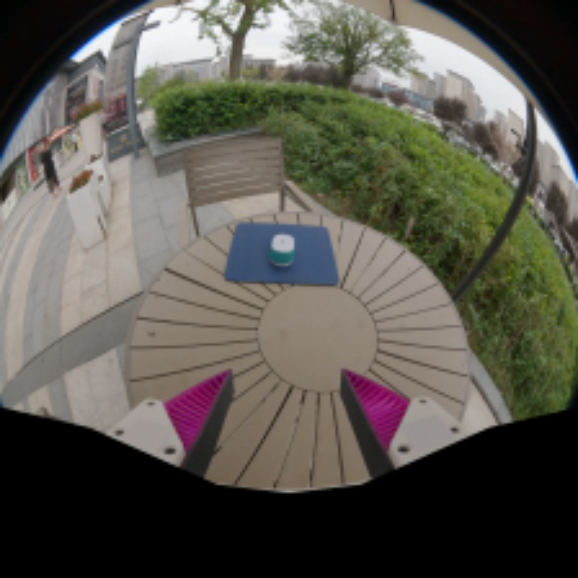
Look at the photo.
Which one is less deep in the scene, pixel 261,478 or pixel 241,300?
=> pixel 261,478
What's the depth of pixel 150,334 in this frame? Answer in cm.
=> 38
depth of pixel 228,249
Answer in cm.
=> 54
What is the distance between pixel 220,109 and pixel 241,300, measured point to point? Answer in cm.
=> 317
How far away from the viewer does pixel 220,109 sit? Answer in cm.
=> 225
Quick one: pixel 303,476 nearer the lens than pixel 267,318?
=> Yes.
Work out how far pixel 303,476 is from pixel 228,249. Answer in cm.
=> 52
